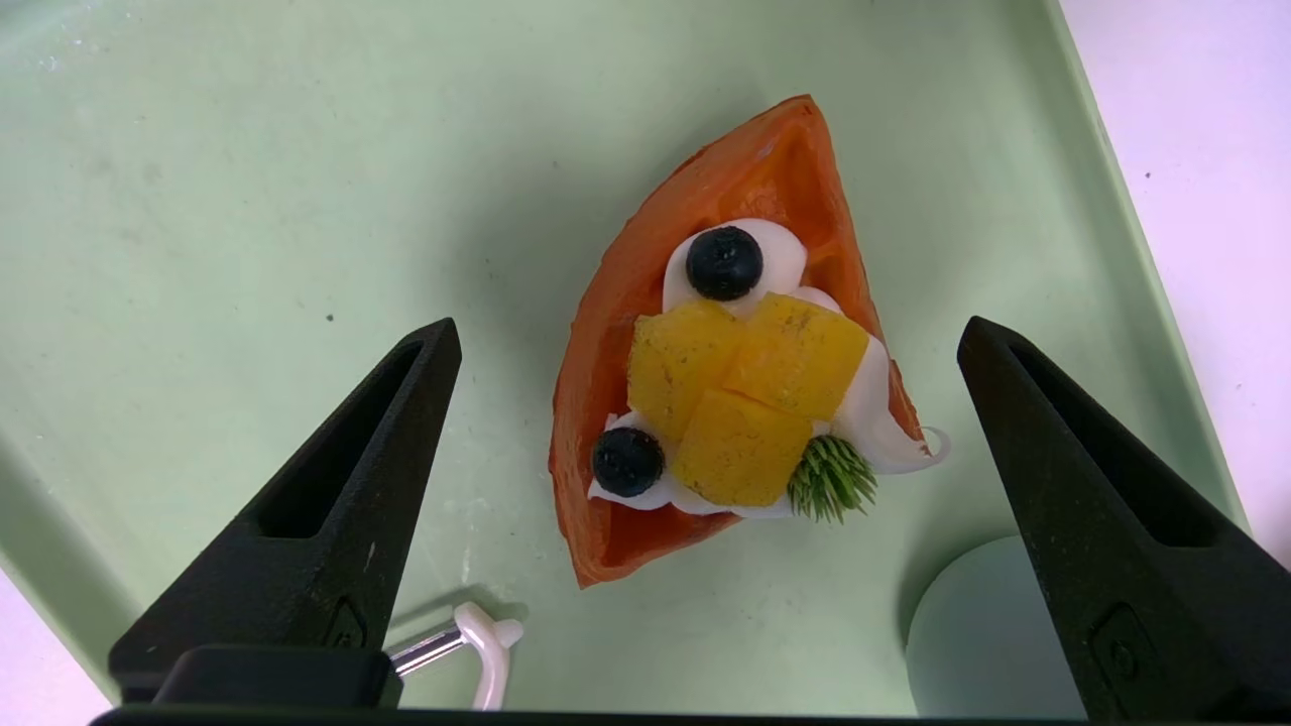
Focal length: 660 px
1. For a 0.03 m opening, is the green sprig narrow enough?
yes
